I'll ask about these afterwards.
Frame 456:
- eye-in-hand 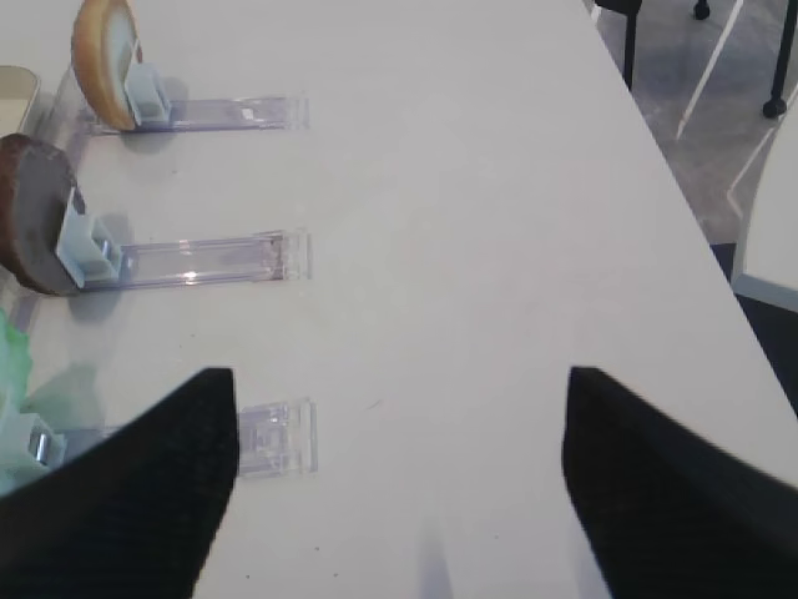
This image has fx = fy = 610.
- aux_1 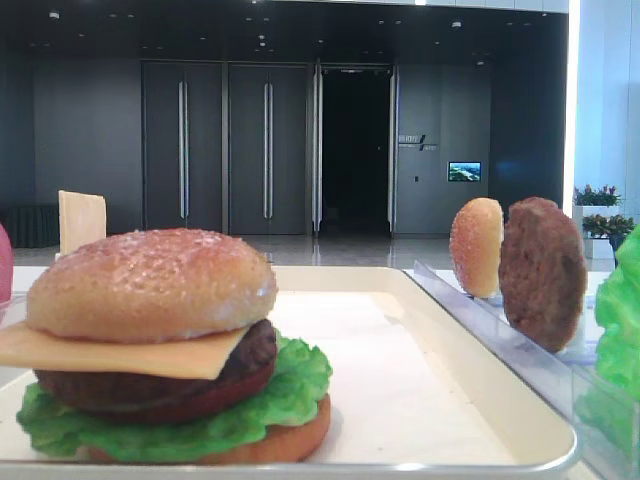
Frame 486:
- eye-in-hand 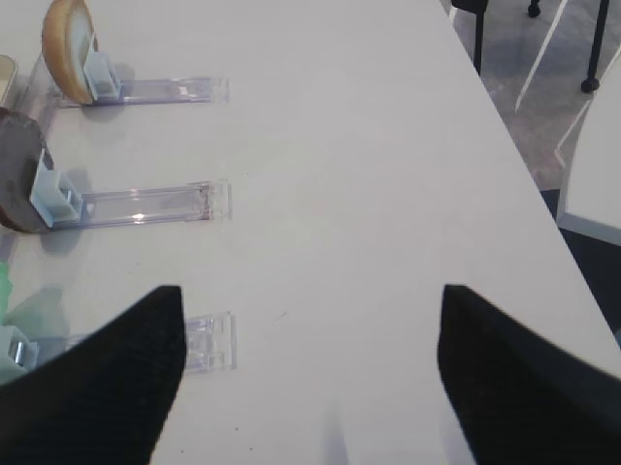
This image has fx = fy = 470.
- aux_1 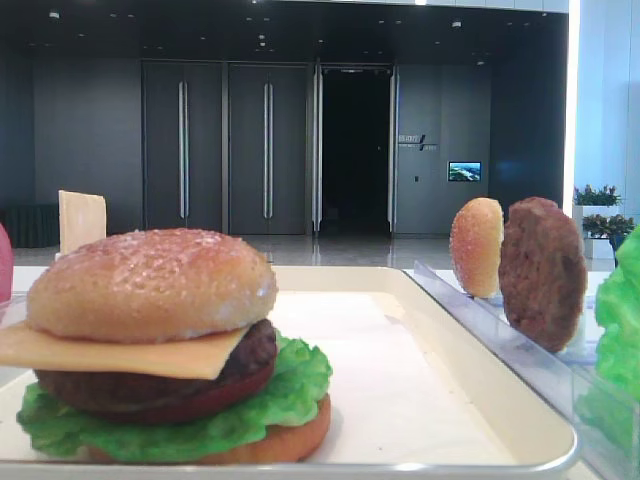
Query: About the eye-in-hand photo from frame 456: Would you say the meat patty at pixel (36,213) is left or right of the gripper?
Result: Left
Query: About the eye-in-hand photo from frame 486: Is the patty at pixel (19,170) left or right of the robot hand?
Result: Left
